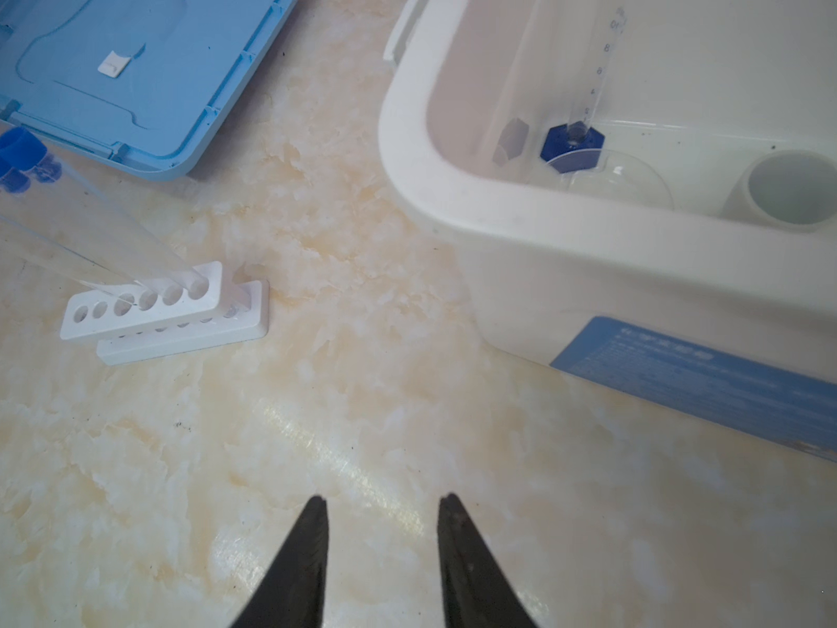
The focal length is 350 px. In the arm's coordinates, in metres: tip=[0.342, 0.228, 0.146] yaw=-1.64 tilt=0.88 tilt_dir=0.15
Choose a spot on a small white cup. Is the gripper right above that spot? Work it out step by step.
Small white cup: pixel (791, 192)
Where the gripper would land: (432, 488)
Offset right in the image ~ 0.209 m
Offset up in the image ~ 0.140 m
Image right, in the arm's axes = (cos(yaw), sin(yaw)) = (cos(-1.64), sin(-1.64)) = (-0.069, -0.998)
Image up, in the arm's axes = (-sin(yaw), cos(yaw)) = (0.998, -0.069)
Move = offset right * image right + offset up * image up = 0.209 * (-0.069, -0.998) + 0.140 * (0.998, -0.069) = (0.125, -0.218) m
New position = tip + move = (0.342, 0.228) + (0.125, -0.218) = (0.467, 0.010) m
Length of the move = sqrt(0.125**2 + (-0.218)**2) = 0.251 m
Lined up (within 0.02 m)? 0.251 >= 0.02, so no
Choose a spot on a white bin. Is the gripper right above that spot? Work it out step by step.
White bin: pixel (739, 79)
Where the gripper would land: (432, 488)
Offset right in the image ~ 0.207 m
Offset up in the image ~ 0.216 m
Image right, in the arm's axes = (cos(yaw), sin(yaw)) = (cos(-1.64), sin(-1.64)) = (-0.069, -0.998)
Image up, in the arm's axes = (-sin(yaw), cos(yaw)) = (0.998, -0.069)
Move = offset right * image right + offset up * image up = 0.207 * (-0.069, -0.998) + 0.216 * (0.998, -0.069) = (0.201, -0.221) m
New position = tip + move = (0.342, 0.228) + (0.201, -0.221) = (0.543, 0.007) m
Length of the move = sqrt(0.201**2 + (-0.221)**2) = 0.299 m
Lined up (within 0.02 m)? 0.299 >= 0.02, so no
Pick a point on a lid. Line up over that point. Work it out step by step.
Lid: pixel (125, 77)
Where the gripper would land: (432, 488)
Offset right in the image ~ -0.259 m
Offset up in the image ~ 0.333 m
Image right, in the arm's axes = (cos(yaw), sin(yaw)) = (cos(-1.64), sin(-1.64)) = (-0.069, -0.998)
Image up, in the arm's axes = (-sin(yaw), cos(yaw)) = (0.998, -0.069)
Move = offset right * image right + offset up * image up = -0.259 * (-0.069, -0.998) + 0.333 * (0.998, -0.069) = (0.350, 0.236) m
New position = tip + move = (0.342, 0.228) + (0.350, 0.236) = (0.692, 0.464) m
Length of the move = sqrt(0.350**2 + 0.236**2) = 0.422 m
Lined up already (within 0.02 m)? 0.422 >= 0.02, so no
